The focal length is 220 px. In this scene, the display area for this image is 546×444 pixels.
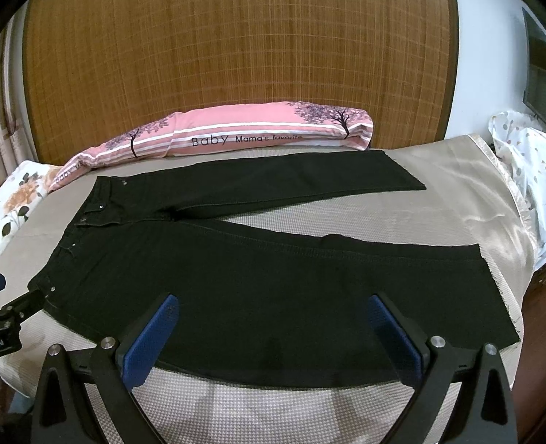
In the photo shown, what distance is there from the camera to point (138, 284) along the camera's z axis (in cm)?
24.6

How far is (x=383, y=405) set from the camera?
0.13m

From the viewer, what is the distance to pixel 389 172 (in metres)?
0.47

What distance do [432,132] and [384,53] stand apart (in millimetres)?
351

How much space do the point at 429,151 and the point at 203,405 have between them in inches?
34.89

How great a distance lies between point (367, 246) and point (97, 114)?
39.39 inches

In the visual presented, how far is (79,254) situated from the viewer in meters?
0.27

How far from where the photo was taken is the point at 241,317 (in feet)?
0.72

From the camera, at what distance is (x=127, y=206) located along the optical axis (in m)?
0.36

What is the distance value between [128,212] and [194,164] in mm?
210

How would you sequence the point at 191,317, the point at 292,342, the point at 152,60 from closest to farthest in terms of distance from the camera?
the point at 292,342
the point at 191,317
the point at 152,60

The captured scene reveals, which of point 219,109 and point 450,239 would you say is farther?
point 219,109

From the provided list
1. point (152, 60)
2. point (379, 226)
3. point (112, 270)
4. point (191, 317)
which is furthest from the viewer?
point (152, 60)

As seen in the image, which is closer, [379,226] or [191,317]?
[191,317]

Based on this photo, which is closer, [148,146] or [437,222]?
[437,222]

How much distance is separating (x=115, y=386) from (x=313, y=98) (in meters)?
0.76

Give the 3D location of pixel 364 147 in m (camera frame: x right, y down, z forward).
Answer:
(0.249, -0.204, 0.557)

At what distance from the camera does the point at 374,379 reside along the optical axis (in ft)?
0.50

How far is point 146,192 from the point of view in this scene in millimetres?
416

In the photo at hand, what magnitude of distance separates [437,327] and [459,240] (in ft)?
0.65

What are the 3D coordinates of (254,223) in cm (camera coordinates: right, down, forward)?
(-2.8, 0.3, 34.4)

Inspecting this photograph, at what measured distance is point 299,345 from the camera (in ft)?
0.62

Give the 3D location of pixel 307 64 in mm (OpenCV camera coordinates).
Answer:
(105, -479, 559)
